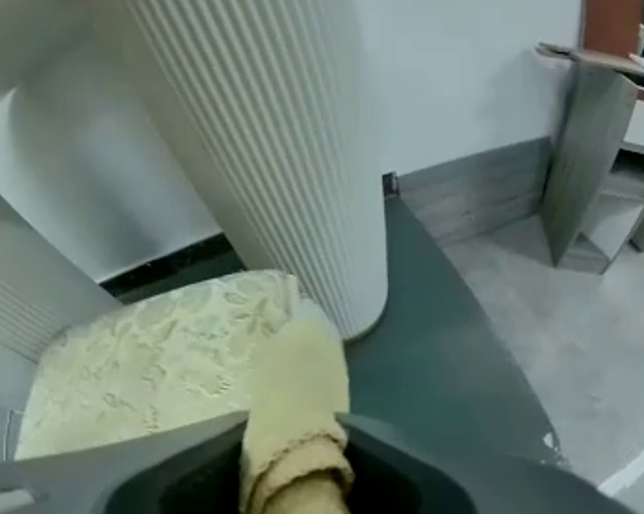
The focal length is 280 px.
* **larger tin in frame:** no
* **measured depth of the cloth at (x=294, y=479):** 7 cm
* **the spot at pixel (x=69, y=407) range from camera:** 18 cm
